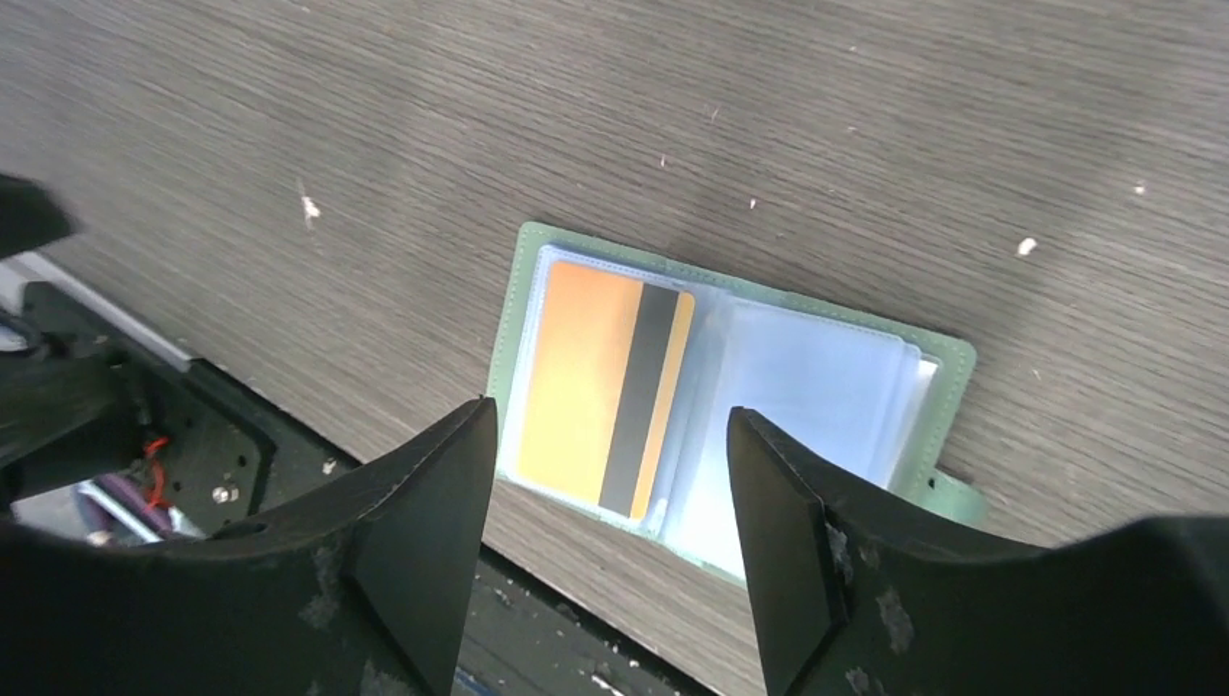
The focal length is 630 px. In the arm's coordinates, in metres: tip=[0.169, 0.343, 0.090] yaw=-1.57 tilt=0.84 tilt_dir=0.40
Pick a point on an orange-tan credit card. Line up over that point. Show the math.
Orange-tan credit card: pixel (616, 319)
Where the gripper would land: (692, 374)
Offset right in the picture ≈ -0.027 m
Offset up in the picture ≈ 0.018 m
Picture right, in the arm's axes = (cos(yaw), sin(yaw)) = (cos(-1.57), sin(-1.57)) = (0.001, -1.000)
Picture up, in the arm's axes = (-sin(yaw), cos(yaw)) = (1.000, 0.001)
Move = offset right * picture right + offset up * picture up = -0.027 * (0.001, -1.000) + 0.018 * (1.000, 0.001) = (0.018, 0.027) m
Target = tip + move = (0.169, 0.343) + (0.018, 0.027) = (0.187, 0.370) m
Distance to move = sqrt(0.018^2 + 0.027^2) = 0.032 m
Lined up before the move (within 0.02 m)? 0.032 >= 0.02, so no
